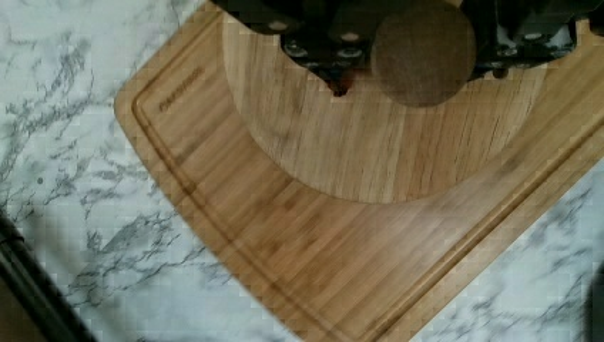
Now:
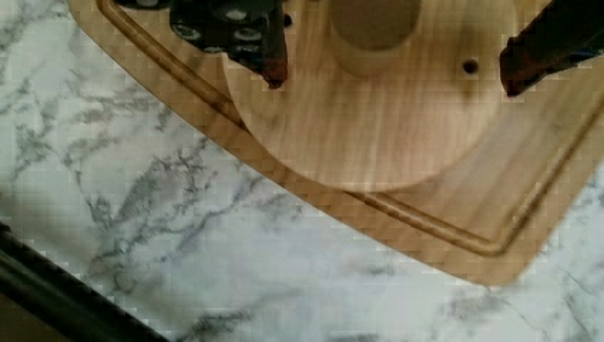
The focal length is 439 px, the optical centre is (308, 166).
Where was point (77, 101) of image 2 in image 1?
[103, 163]
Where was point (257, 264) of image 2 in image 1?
[188, 311]
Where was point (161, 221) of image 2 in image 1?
[132, 260]
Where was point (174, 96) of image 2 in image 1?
[162, 176]
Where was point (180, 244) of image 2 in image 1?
[139, 280]
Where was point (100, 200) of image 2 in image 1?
[96, 234]
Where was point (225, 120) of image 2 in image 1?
[190, 201]
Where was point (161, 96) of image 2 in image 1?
[154, 174]
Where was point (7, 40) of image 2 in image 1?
[73, 112]
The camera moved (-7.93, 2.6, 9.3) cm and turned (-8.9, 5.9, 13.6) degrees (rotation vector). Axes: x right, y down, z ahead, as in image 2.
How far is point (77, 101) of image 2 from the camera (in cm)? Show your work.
Match in image 1: (103, 163)
Lens distortion: small
With the camera's turn undone = (103, 163) rotated by (8.9, -5.9, -13.6) degrees = (41, 150)
Shift in y = 150 − 101 = 49 px
Pixels from centre = 150 − 166 = -16 px
Depth = (focal length × move down − pixels from centre × move ahead) / shift = (439 × 2.6 − (-16) × 9.3) / 49 = (1141.4 − (-148.8)) / 49 = 1290.2 / 49 = 26.3 cm
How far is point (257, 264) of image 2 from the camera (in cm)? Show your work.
Match in image 1: (188, 311)
Lens distortion: small
With the camera's turn undone = (188, 311) rotated by (8.9, -5.9, -13.6) degrees = (174, 271)
Shift in x = 174 − 257 = -83 px
Pixels from centre = 174 − 308 = -134 px
Depth = (focal length × move right − pixels from centre × move ahead) / shift = (439 × (-7.93) − (-134) × 9.3) / (-83) = (-3481.27 − (-1246.2)) / (-83) = -2235.07 / (-83) = 26.9 cm
